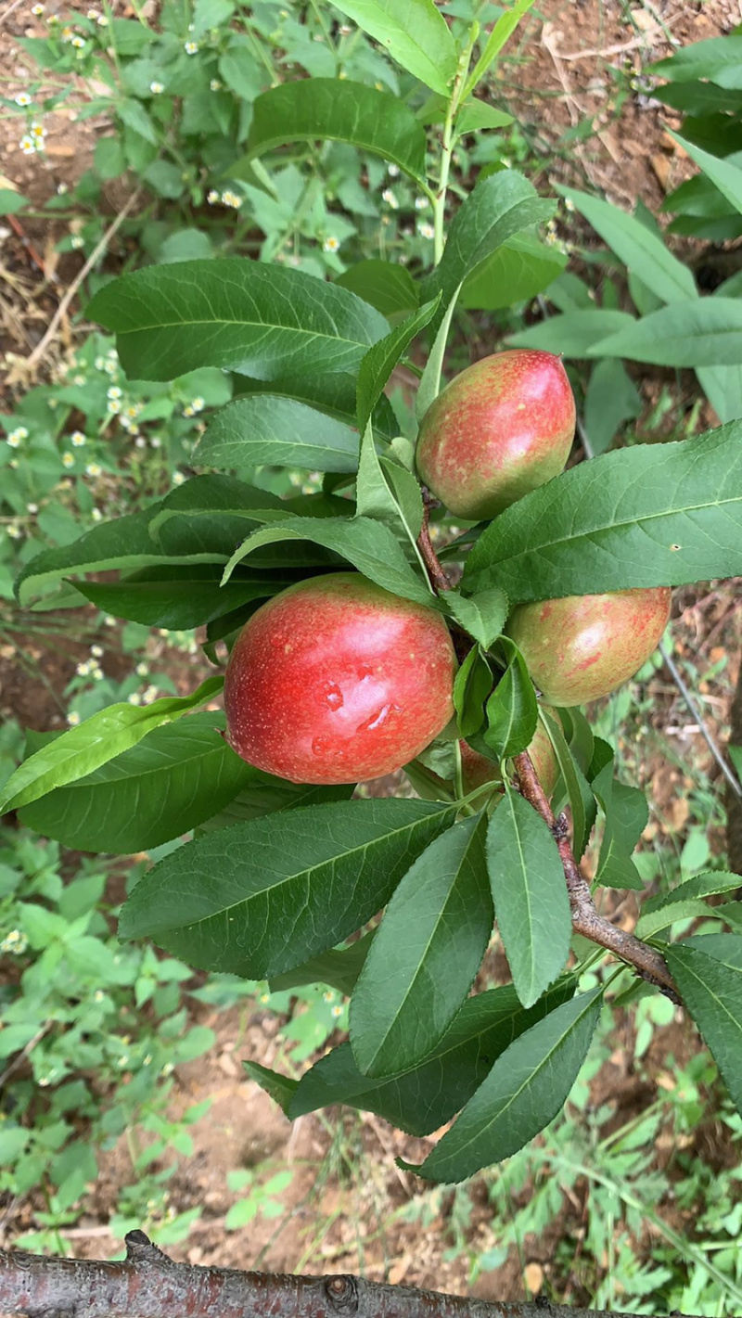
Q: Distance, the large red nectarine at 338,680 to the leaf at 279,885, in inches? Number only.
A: 2.4
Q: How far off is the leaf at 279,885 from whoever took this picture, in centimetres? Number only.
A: 31.2
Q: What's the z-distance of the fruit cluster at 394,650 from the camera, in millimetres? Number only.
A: 291
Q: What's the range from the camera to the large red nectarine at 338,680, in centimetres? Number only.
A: 28.8
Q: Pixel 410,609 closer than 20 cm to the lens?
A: no
